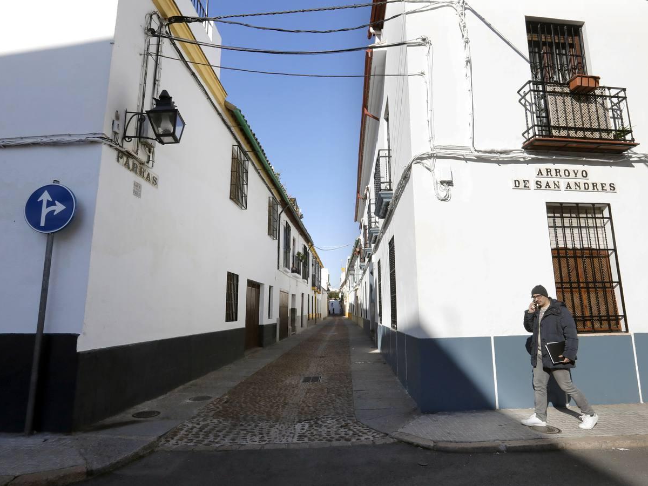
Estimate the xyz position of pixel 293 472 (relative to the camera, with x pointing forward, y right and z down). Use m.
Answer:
(3.59, -0.27, 2.07)

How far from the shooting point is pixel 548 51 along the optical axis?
6.54 m

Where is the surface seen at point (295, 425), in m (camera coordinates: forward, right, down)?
(4.96, -0.36, 2.27)

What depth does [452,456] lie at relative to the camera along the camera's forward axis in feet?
12.8

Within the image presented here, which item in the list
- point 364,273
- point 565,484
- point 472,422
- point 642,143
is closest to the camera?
point 565,484

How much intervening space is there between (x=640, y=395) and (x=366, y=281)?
44.8ft

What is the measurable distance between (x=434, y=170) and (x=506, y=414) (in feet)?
10.8

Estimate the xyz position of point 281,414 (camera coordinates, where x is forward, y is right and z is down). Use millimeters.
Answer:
(5451, -578, 2347)

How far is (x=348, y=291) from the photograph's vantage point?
48.2 meters

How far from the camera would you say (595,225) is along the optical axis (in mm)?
5950

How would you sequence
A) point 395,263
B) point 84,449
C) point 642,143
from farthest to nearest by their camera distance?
point 395,263 > point 642,143 > point 84,449

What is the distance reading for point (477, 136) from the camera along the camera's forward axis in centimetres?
580

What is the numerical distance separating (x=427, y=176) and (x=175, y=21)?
184 inches

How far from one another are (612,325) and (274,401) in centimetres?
510

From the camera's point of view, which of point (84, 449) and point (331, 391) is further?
point (331, 391)

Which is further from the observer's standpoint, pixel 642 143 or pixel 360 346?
pixel 360 346

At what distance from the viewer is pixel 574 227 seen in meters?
5.92

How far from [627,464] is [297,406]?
390 centimetres

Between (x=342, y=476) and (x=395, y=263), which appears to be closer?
(x=342, y=476)

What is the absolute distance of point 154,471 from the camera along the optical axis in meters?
3.66

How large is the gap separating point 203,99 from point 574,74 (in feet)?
22.5

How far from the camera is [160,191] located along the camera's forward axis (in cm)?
643

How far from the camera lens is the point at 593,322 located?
5.65 metres
